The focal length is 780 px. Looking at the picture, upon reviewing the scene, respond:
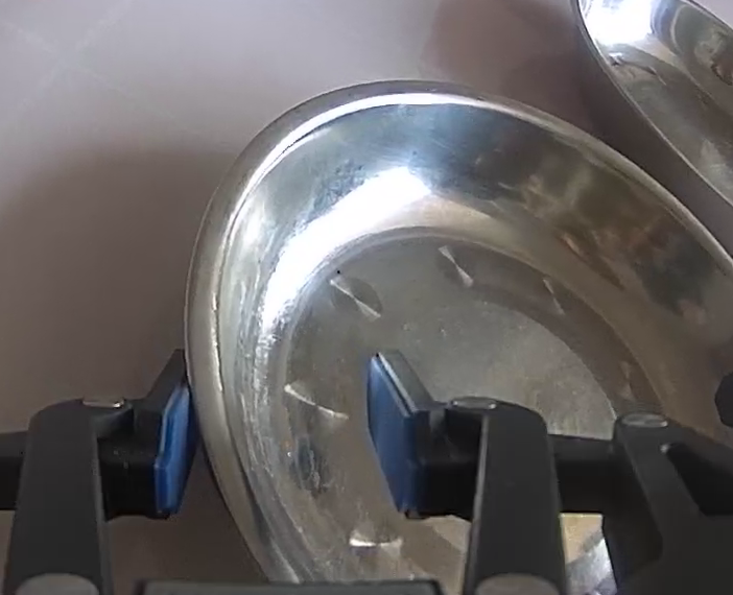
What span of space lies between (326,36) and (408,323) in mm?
136

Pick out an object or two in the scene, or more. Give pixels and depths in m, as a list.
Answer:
- pink patterned tabletop (31,101): 0.202 m

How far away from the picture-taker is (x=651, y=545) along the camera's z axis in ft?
0.25

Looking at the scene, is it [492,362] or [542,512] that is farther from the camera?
[492,362]

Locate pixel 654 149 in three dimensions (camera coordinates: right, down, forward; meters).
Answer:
(0.114, -0.055, 0.289)

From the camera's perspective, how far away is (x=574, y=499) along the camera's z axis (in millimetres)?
102

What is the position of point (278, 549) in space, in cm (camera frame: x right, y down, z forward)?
(-1.3, 4.1, 12.0)

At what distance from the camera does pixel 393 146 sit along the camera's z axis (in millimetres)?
200

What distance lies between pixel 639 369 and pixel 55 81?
192 mm

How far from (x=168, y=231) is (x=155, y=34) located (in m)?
0.08

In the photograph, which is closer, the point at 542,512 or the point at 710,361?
the point at 542,512

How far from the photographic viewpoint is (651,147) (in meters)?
0.29

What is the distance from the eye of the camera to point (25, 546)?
6.8cm

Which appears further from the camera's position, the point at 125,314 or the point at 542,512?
the point at 125,314

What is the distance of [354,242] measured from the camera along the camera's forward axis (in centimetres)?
20.0

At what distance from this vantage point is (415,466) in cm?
10.6

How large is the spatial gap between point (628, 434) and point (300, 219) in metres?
0.11

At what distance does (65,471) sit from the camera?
83 mm
